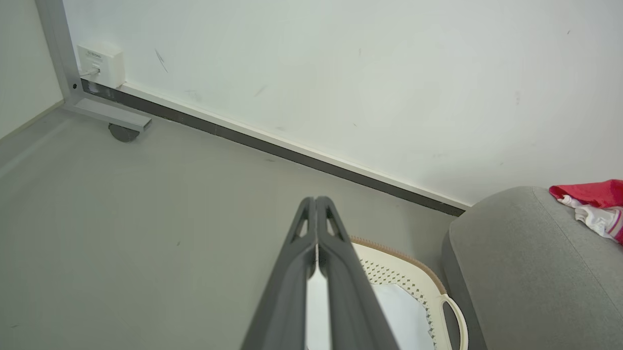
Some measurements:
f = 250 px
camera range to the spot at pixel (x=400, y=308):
50.8 cm
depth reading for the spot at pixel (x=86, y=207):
48.7 cm
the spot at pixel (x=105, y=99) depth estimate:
68.1 cm
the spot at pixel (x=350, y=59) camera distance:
61.3 cm
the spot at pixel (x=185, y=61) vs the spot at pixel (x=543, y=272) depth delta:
22.0 cm
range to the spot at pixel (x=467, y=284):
55.5 cm
